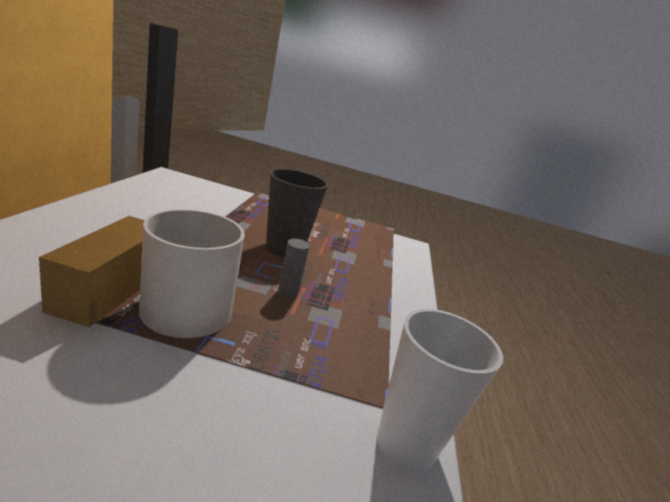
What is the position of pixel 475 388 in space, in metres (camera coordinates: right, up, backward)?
(0.094, -0.093, -0.274)

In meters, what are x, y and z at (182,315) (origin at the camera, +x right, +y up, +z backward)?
(-0.142, -0.060, -0.378)

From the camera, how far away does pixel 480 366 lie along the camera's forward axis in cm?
31.1

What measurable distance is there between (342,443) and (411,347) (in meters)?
0.109

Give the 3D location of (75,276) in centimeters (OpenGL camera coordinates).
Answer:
(-22.5, -2.2, -35.3)

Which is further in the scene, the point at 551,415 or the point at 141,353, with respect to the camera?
the point at 551,415

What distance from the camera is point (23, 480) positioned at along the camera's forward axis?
0.246 m

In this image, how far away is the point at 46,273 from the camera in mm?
357

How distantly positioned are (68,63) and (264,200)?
39.6 centimetres

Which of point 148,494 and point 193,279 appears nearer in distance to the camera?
point 148,494

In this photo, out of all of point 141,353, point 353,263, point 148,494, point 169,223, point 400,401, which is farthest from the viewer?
point 353,263

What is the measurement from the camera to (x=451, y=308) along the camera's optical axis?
2297mm

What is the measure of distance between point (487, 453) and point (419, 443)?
4.284ft

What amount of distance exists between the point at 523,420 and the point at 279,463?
1594 mm

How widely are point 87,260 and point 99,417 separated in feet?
0.462

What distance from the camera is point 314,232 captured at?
712mm

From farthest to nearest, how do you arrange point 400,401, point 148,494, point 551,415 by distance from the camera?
point 551,415 → point 400,401 → point 148,494

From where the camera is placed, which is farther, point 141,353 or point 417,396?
point 141,353

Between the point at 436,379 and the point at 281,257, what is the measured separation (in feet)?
1.185

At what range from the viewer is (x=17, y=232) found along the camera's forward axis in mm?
490

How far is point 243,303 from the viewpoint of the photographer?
1.527ft

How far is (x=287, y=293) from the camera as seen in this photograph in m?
0.494

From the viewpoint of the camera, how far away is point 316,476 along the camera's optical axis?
0.966 ft
